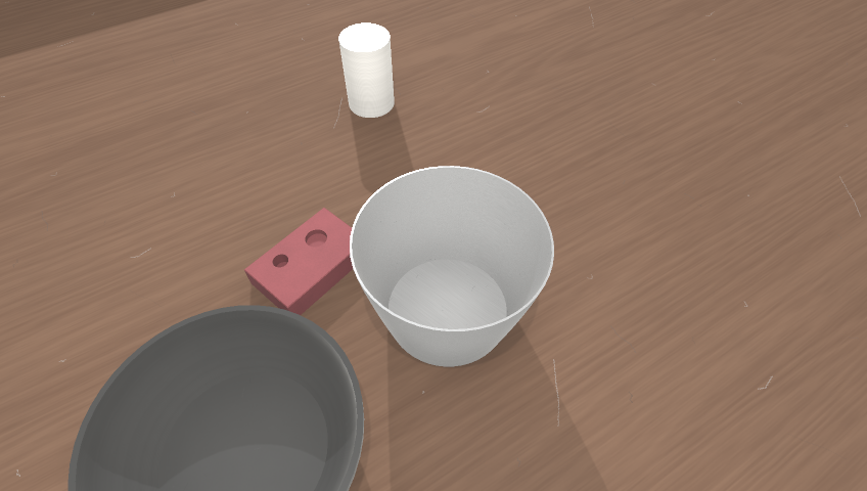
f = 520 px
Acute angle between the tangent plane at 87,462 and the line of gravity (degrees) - 8 deg
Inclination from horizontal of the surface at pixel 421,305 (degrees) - 0 deg
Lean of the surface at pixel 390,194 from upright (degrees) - 8 deg
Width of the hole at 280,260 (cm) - 1 centimetre
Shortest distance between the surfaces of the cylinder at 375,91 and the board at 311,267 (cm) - 10 centimetres
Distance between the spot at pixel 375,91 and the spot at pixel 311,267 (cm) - 15 centimetres
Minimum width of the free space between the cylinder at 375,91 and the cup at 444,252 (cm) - 13 centimetres
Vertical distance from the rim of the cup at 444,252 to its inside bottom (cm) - 7 centimetres
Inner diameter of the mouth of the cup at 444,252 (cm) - 9 centimetres
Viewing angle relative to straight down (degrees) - 36 deg
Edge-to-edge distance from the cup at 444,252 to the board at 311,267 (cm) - 2 centimetres
